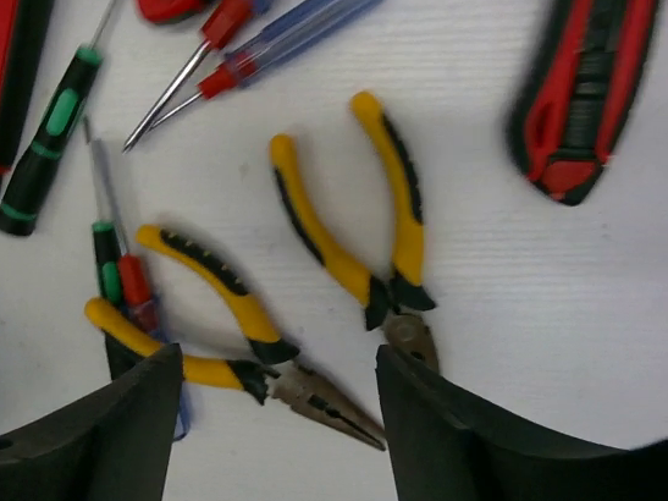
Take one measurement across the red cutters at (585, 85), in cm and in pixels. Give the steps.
True size ≈ 3.5 cm
Edges: (535, 66), (631, 104)
Apparent size = √((631 - 535)² + (104 - 66)²) = 103 px
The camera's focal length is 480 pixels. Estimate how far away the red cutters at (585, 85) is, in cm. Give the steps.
Depth = focal length × true size / apparent size = 480 × 3.5 / 103 = 16.3 cm
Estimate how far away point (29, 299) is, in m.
0.265
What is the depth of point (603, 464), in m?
0.044
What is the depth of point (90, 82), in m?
0.214
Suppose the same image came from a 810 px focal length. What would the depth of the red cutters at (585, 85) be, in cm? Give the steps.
Depth = focal length × true size / apparent size = 810 × 3.5 / 103 = 27.5 cm
